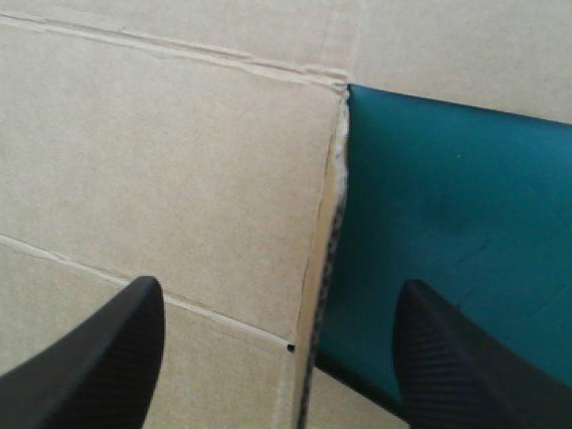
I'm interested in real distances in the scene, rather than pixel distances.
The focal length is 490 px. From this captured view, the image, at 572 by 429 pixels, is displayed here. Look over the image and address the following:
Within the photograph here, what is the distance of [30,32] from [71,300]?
0.399 ft

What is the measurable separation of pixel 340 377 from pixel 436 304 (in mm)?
97

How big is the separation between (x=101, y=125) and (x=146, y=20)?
4.7cm

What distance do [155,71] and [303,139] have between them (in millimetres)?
62

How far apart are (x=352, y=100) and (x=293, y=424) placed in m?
0.13

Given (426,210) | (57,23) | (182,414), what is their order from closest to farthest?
(426,210) < (57,23) < (182,414)

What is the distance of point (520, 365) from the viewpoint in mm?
86

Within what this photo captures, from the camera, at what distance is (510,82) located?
140 mm

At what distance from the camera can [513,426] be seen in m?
0.07

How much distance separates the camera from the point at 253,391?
0.695 feet

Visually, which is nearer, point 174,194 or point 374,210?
point 374,210

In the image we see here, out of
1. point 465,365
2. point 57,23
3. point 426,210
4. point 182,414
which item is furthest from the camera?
point 182,414

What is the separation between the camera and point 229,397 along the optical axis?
21.8 cm

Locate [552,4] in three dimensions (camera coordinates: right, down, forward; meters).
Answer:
(0.071, -0.056, 0.130)

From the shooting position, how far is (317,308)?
184 mm

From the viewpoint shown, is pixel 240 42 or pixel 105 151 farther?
pixel 105 151

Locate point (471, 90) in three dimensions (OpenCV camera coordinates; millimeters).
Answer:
(54, -36, 144)

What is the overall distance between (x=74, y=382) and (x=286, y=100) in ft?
0.38

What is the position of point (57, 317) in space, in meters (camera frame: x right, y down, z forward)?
(-0.112, 0.050, 0.242)

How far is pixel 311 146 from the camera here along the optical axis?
167mm

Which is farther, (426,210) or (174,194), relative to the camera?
(174,194)

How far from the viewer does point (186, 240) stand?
199mm

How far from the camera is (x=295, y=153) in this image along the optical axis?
0.17 metres
